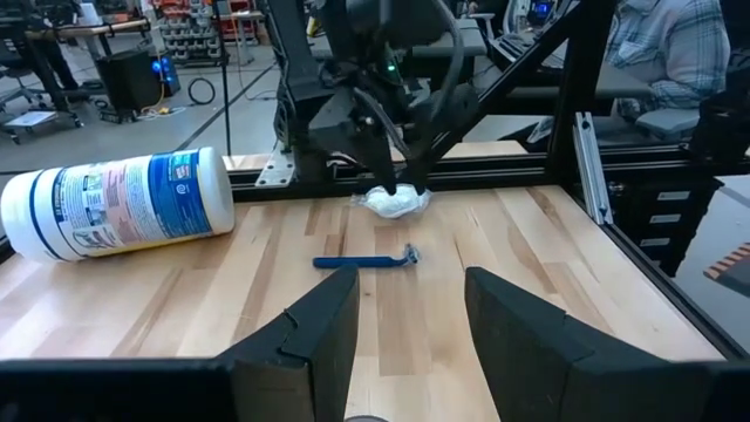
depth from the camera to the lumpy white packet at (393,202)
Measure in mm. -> 472 millimeters
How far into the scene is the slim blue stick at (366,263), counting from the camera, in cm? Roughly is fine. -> 41 centimeters
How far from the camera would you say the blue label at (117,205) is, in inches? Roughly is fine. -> 16 inches
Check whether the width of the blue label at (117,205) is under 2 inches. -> nope
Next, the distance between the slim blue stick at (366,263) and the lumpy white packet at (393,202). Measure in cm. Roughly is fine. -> 10 centimeters
